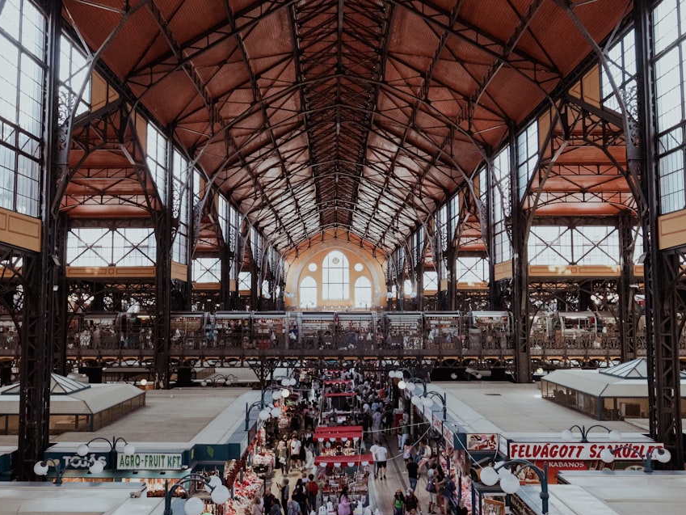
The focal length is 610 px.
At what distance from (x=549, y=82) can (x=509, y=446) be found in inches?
652

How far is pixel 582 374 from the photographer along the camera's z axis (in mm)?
21688

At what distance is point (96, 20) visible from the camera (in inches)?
820

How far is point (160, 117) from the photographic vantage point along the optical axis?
1180 inches

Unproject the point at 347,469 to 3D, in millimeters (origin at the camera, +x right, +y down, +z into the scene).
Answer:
(148, 6476, 18490)

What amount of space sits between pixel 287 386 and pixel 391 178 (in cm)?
2389

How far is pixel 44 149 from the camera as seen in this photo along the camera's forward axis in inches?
688

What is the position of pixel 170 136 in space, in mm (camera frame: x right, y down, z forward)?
(-8836, -6221, 31086)

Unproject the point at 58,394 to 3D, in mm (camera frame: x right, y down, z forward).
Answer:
(-8472, 4068, 17998)

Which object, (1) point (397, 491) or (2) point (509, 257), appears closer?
(1) point (397, 491)

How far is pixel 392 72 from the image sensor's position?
3123cm

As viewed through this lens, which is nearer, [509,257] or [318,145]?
[509,257]

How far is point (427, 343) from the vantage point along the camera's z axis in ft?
104

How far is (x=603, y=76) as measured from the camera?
2155 centimetres

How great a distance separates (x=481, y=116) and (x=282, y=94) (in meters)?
10.5

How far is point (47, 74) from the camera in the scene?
17801mm

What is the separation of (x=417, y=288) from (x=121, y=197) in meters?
32.2

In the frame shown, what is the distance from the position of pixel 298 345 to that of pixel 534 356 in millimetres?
12578

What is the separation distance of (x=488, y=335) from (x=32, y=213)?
22258 millimetres

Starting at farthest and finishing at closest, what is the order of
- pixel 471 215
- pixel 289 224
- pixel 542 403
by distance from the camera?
pixel 289 224, pixel 471 215, pixel 542 403

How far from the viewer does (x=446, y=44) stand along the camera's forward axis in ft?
85.4

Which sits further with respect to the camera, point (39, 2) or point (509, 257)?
point (509, 257)

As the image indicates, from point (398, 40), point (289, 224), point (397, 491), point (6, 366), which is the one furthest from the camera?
point (289, 224)
